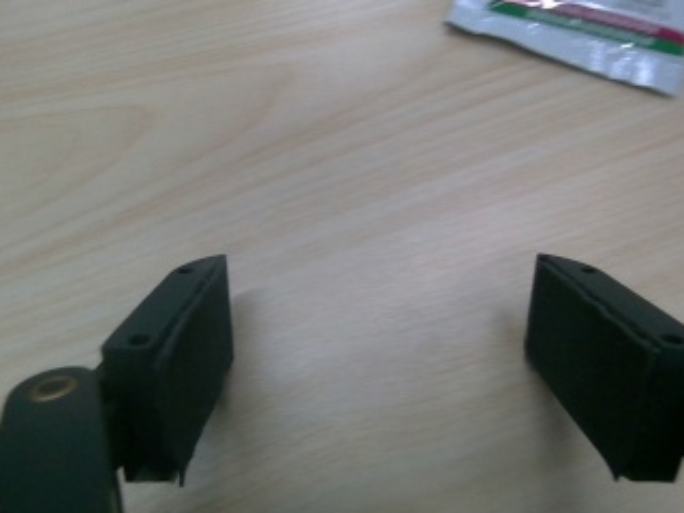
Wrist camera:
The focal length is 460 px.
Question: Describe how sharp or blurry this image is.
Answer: The image is somewhat soft and grainy, with the surface slightly blurred.

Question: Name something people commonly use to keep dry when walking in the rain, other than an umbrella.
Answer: A raincoat

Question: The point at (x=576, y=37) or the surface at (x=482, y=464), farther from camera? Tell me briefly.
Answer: That's the point at (x=576, y=37).

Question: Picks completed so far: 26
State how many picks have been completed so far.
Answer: 26 picks have been completed so far.

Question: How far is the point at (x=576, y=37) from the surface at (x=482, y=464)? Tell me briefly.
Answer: roughly 12.6 centimeters

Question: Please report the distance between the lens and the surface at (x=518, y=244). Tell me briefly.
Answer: Depth: 11.8 centimeters.

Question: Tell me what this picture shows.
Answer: Two black gripper fingers are open above a light wood-grain surface, with part of a shiny silver packet with green and red stripes at the top right.

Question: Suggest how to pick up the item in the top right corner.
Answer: Grip the silver packet gently by its edge so that it doesn't tear or get crushed.

